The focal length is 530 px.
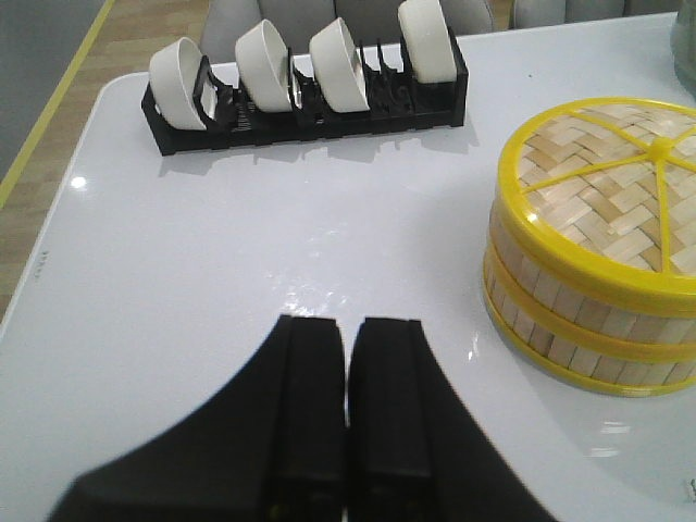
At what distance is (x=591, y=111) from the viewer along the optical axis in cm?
46.2

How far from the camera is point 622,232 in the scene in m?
0.37

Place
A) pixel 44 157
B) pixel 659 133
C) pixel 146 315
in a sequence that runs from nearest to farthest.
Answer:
pixel 659 133
pixel 146 315
pixel 44 157

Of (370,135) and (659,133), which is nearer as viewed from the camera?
(659,133)

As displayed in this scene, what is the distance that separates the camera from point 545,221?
0.39 meters

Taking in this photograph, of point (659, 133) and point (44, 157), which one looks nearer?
point (659, 133)

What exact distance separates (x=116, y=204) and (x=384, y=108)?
357 millimetres

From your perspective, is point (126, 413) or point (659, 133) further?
point (126, 413)

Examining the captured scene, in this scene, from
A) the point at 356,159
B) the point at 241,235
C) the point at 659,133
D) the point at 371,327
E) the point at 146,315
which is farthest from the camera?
the point at 356,159

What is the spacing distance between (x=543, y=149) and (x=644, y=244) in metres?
0.12

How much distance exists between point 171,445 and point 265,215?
0.56 metres

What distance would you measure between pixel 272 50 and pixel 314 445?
66.4 centimetres

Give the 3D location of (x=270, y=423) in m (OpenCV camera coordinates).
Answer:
(-0.011, 0.027, 0.076)

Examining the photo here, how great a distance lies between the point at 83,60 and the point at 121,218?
2.31 meters

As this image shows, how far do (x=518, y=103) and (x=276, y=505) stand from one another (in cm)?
72.6

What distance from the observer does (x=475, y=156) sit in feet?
2.17

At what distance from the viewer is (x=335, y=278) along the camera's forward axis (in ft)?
1.80

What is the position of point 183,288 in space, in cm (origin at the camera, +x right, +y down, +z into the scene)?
(-17.3, 5.4, 55.7)

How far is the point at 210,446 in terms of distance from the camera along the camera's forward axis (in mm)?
71

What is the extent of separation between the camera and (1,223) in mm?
1803

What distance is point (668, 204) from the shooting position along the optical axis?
37.1cm

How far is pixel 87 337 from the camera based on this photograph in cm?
52.6

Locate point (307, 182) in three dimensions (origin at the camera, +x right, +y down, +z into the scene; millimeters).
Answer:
(-51, -67, 653)
